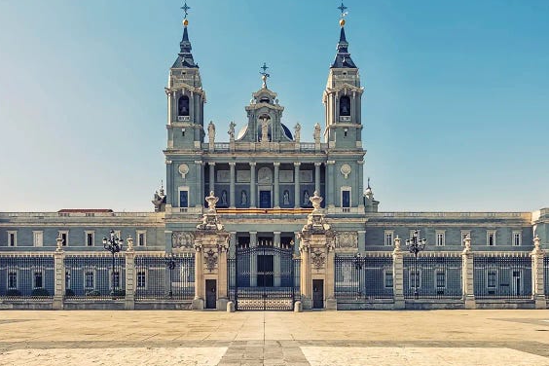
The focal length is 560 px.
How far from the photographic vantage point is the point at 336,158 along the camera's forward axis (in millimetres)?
65710

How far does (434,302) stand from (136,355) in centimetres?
2277

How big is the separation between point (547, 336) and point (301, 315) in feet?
39.1

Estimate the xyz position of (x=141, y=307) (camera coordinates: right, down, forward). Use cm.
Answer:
(-769, 718, 3230)

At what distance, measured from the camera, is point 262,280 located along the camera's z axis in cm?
5963

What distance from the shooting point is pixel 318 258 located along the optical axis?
30221mm

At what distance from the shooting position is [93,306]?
32.2 m

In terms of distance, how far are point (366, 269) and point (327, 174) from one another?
12.4m

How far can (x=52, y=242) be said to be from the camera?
62.1 metres

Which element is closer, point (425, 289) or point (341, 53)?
point (425, 289)

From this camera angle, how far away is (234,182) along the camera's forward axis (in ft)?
222

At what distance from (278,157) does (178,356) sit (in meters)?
53.5

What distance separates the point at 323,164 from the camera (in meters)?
67.2

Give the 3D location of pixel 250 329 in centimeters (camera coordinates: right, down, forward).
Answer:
(-87, 536, 2046)

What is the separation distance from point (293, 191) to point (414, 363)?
56524mm

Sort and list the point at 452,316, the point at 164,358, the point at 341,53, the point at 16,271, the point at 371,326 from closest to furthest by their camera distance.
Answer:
1. the point at 164,358
2. the point at 371,326
3. the point at 452,316
4. the point at 16,271
5. the point at 341,53

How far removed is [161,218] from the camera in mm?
63467

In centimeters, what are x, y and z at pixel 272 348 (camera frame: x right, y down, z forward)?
(-7, 439, 1480)

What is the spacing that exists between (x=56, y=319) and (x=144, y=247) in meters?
37.1

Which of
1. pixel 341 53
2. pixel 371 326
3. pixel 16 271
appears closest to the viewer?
pixel 371 326

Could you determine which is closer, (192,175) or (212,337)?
(212,337)

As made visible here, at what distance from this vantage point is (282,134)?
2720 inches
